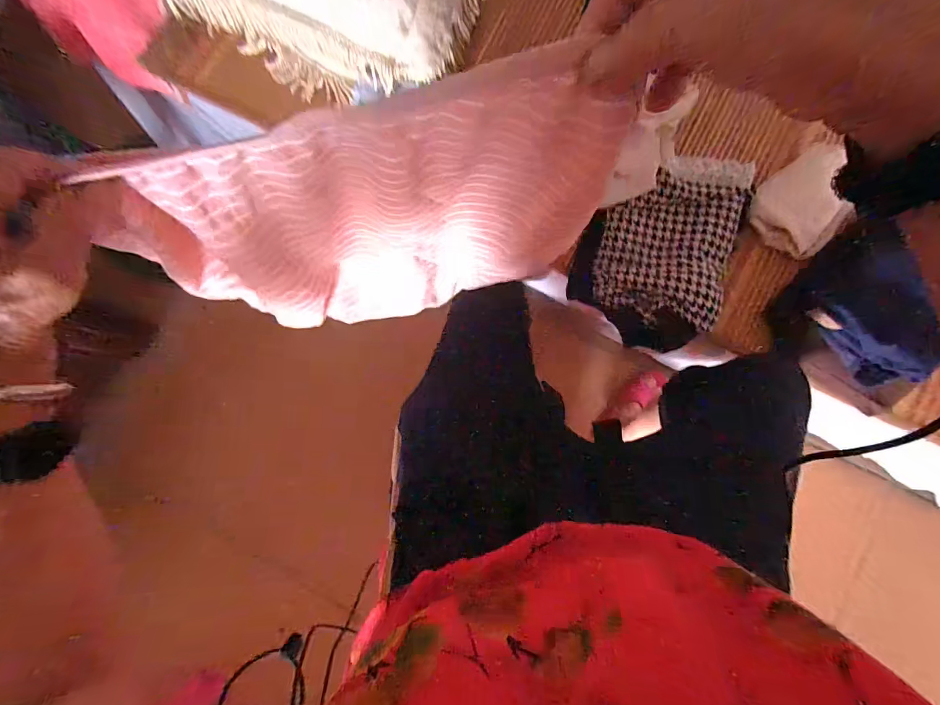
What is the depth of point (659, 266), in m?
0.547
